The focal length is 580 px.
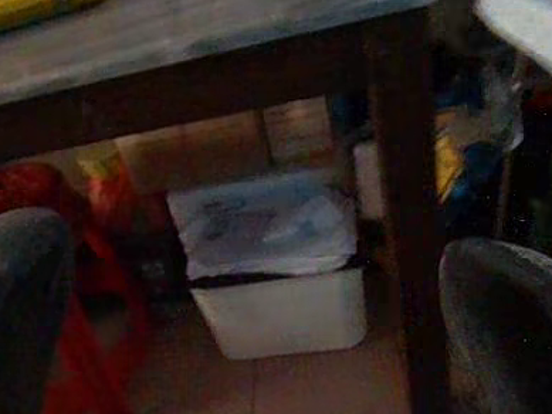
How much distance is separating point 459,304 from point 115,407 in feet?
3.393

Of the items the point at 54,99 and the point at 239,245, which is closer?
the point at 54,99

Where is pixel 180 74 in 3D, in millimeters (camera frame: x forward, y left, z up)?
(582, 98, 136)

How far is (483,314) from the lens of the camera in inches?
3.59

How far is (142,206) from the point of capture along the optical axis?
1244 millimetres

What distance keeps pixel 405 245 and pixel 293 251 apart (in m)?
0.295

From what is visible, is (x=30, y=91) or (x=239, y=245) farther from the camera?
(x=239, y=245)

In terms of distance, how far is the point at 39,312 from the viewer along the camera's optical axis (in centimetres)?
7.9

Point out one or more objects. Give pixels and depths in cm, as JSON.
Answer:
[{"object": "white bin", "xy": [283, 264], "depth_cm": 97.5}, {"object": "red stool", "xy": [88, 362], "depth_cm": 95.4}]

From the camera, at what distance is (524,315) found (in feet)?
0.267

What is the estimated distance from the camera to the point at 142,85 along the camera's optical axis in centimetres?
59.1

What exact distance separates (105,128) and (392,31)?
0.317 m

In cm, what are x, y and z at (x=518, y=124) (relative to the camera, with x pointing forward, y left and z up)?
(89.1, -36.0, 12.4)

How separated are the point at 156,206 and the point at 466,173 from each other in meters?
0.636

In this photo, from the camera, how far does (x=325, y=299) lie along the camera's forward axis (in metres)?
1.021

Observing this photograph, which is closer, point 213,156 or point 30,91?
point 30,91

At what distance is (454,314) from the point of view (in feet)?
0.331

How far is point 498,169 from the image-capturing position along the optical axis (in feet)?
3.308
